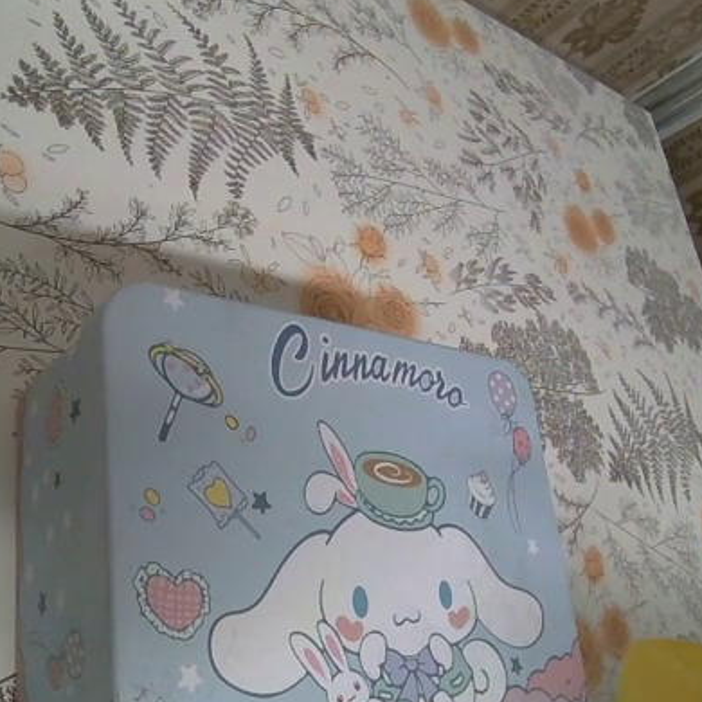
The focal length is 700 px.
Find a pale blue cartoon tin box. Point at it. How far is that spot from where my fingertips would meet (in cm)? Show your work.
Where the fingertips would meet: pixel (273, 675), depth: about 9.4 cm
Pale blue cartoon tin box: pixel (296, 589), depth: about 17.8 cm
Forward = object depth - fingertip depth = 17.8 - 9.4 = 8.4 cm
Right of the fingertips: about 0.7 cm
Down from the fingertips: about 0.9 cm
Straight-line distance = sqrt(forward^2 + right^2 + down^2) = sqrt(8.4^2 + 0.7^2 + 0.9^2) = 8.5 cm
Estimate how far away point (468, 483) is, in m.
0.229
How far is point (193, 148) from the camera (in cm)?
30.5
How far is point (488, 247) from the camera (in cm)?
42.6
